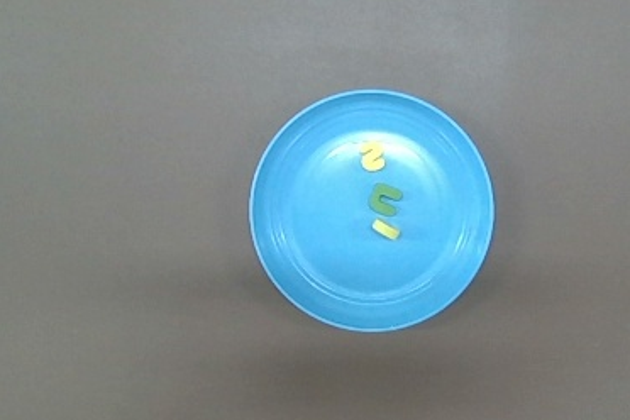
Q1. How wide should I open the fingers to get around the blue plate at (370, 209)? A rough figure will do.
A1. around 20 cm

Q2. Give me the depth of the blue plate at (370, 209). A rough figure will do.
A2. around 55 cm

